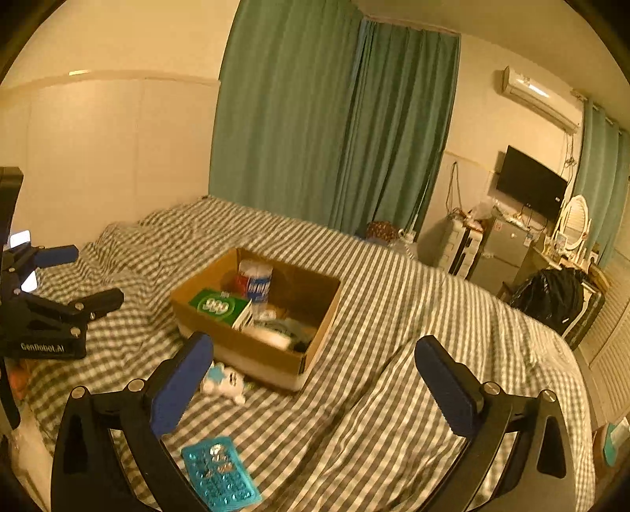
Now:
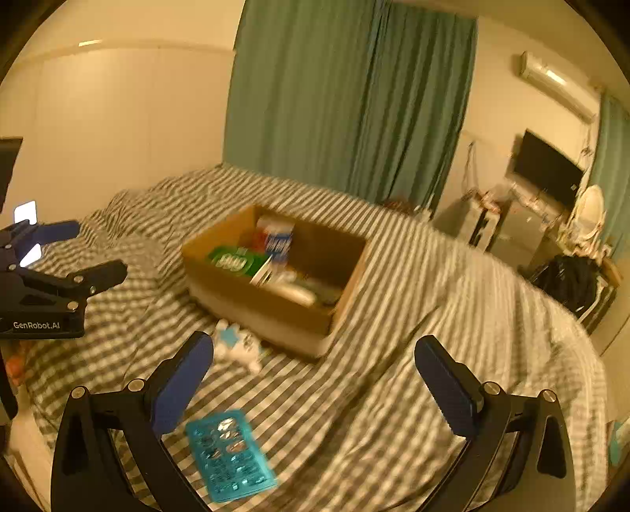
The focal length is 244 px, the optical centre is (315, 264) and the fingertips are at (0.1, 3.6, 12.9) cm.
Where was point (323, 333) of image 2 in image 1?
[297, 373]
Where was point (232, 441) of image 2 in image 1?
[222, 463]
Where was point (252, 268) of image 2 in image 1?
[234, 312]
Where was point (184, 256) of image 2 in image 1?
[172, 300]
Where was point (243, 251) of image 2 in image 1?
[225, 295]
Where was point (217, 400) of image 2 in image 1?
[208, 428]
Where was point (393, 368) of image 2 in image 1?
[365, 398]
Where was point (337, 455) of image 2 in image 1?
[313, 475]
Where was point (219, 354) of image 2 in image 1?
[208, 389]
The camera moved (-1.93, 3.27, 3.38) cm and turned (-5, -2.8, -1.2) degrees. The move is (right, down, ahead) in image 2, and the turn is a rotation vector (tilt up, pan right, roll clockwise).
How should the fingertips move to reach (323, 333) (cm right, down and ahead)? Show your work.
In image 1: (297, 373)
Lens distortion: too large to triangulate
Depth ~ 26.0 cm
Right of the camera ~ 1.0 cm
Down from the camera ~ 7.6 cm
Offset = (right, down, depth) - fingertips = (1.0, 7.6, 26.0) - (0.1, 3.6, 12.9) = (0.9, 4.0, 13.1) cm
Between the fingers? no
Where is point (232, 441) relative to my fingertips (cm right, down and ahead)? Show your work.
In image 1: (222, 463)
Lens distortion: too large to triangulate
Depth ~ 18.7 cm
Right of the camera ~ -8.3 cm
Down from the camera ~ 17.9 cm
Offset = (right, down, depth) - fingertips = (-8.3, 17.9, 18.7) - (0.1, 3.6, 12.9) = (-8.4, 14.3, 5.8) cm
Between the fingers? no
